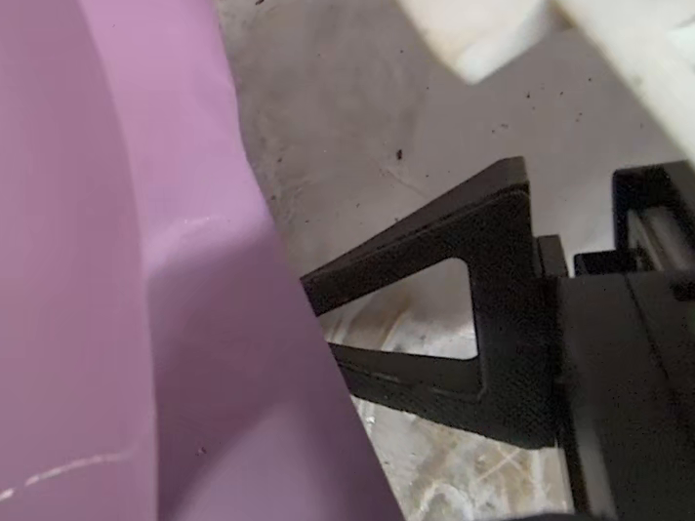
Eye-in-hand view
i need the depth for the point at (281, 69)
That's 20.5 cm.

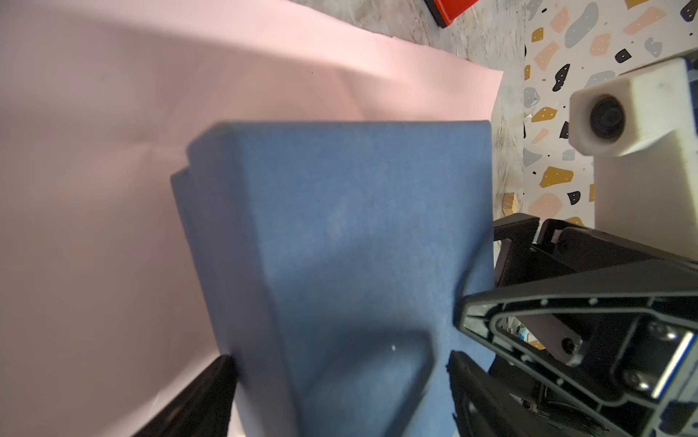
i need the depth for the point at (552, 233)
That's 16.8 cm.

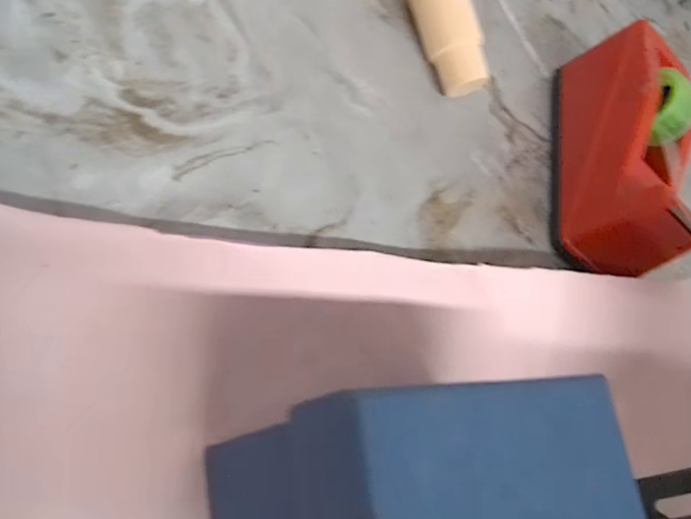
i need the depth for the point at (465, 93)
That's 39.4 cm.

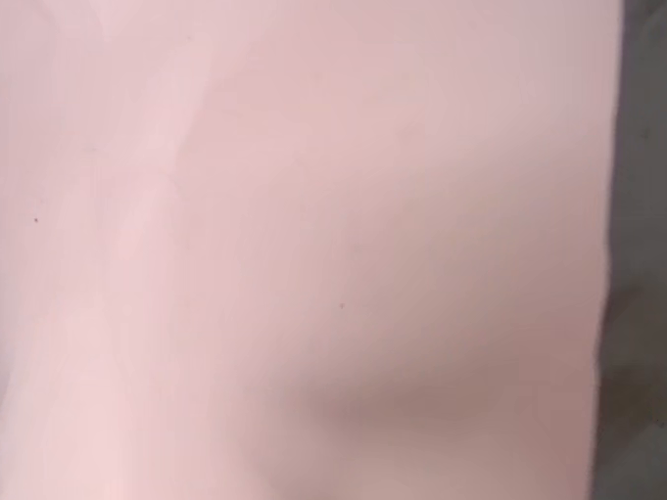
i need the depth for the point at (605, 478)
That's 12.0 cm.

